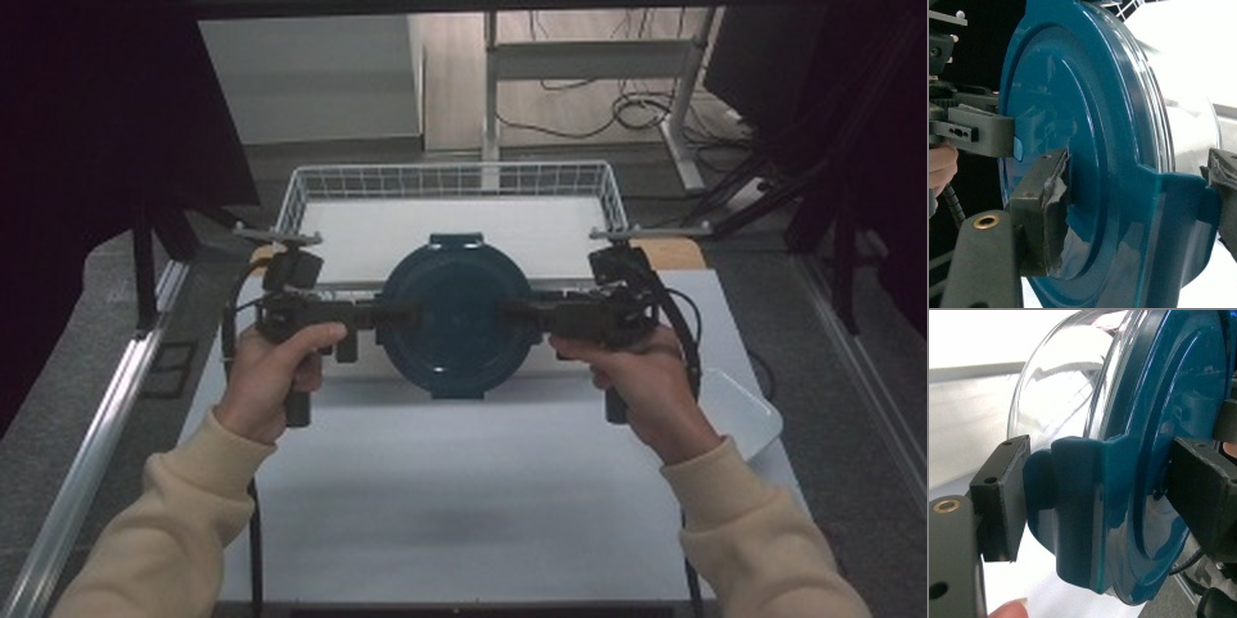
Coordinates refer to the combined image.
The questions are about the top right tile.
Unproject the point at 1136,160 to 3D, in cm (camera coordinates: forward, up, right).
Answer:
(7.1, -0.2, 1.4)

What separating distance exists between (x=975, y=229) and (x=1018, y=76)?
0.386ft

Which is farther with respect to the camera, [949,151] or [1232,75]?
[1232,75]

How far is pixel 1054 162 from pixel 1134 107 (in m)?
0.029

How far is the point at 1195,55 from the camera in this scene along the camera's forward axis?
1.853 feet

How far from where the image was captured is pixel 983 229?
0.064m

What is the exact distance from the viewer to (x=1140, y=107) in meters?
0.074

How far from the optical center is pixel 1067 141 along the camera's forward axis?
0.103 metres

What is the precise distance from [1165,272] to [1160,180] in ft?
0.089

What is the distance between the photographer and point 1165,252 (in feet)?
0.234

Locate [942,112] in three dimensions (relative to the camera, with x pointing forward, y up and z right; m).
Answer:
(0.166, 0.024, -0.078)

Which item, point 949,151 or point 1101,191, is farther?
point 949,151

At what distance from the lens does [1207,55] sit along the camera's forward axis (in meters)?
0.544

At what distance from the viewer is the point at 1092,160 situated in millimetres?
87

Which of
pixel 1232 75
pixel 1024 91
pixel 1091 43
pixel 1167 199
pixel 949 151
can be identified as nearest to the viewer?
pixel 1167 199

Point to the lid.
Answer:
(1061, 96)

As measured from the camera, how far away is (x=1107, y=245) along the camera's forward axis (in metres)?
0.087

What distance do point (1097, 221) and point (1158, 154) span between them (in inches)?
1.16
